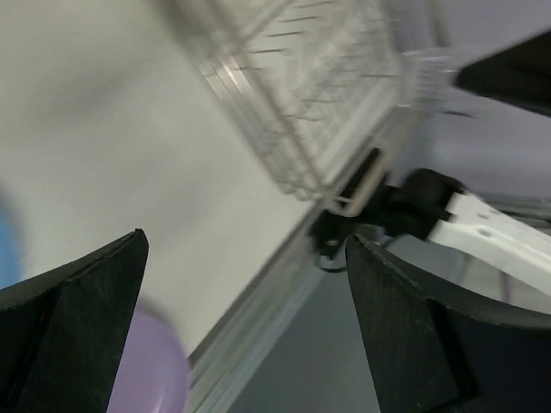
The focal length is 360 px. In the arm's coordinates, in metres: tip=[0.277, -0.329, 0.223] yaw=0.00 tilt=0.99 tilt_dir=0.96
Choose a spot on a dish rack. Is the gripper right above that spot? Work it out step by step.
Dish rack: at (298, 56)
Going straight down, the gripper lands at: (97, 193)
Offset right in the picture ~ 0.242 m
Offset up in the picture ~ 0.155 m
Picture right, in the arm's axes = (cos(yaw), sin(yaw)) = (cos(0.00), sin(0.00)) = (1.000, 0.000)
Picture up, in the arm's axes = (-sin(yaw), cos(yaw)) = (0.000, 1.000)
Move = offset right * picture right + offset up * picture up = 0.242 * (1.000, 0.000) + 0.155 * (0.000, 1.000) = (0.242, 0.155) m
Goal = tip + move = (0.277, -0.329) + (0.242, 0.155) = (0.519, -0.174) m
Length of the move = sqrt(0.242**2 + 0.155**2) = 0.287 m
Lined up (within 0.02 m)? 0.287 >= 0.02, so no
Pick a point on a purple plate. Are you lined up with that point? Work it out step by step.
Purple plate: at (152, 380)
Going straight down, the gripper lands at: (97, 193)
Offset right in the picture ~ 0.044 m
Offset up in the picture ~ -0.198 m
Picture right, in the arm's axes = (cos(yaw), sin(yaw)) = (cos(0.00), sin(0.00)) = (1.000, 0.000)
Picture up, in the arm's axes = (-sin(yaw), cos(yaw)) = (0.000, 1.000)
Move = offset right * picture right + offset up * picture up = 0.044 * (1.000, 0.000) + (-0.198) * (0.000, 1.000) = (0.044, -0.198) m
Goal = tip + move = (0.277, -0.329) + (0.044, -0.198) = (0.321, -0.527) m
Length of the move = sqrt(0.044**2 + (-0.198)**2) = 0.203 m
Lined up (within 0.02 m)? 0.203 >= 0.02, so no
